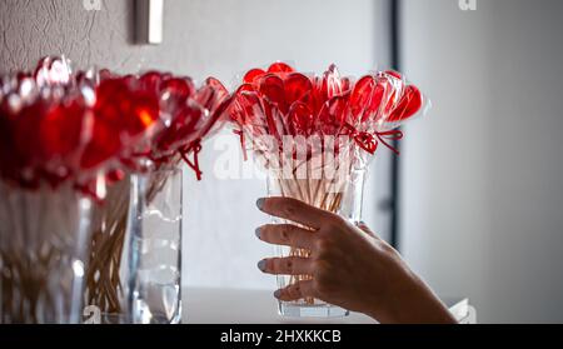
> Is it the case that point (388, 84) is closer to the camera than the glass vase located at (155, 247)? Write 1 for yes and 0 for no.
0
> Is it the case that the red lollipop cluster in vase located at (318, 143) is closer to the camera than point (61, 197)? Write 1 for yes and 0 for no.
0
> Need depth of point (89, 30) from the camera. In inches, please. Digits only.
60.4
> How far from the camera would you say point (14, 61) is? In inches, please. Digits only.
54.4
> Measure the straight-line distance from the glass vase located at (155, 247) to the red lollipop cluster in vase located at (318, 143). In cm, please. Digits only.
26.0
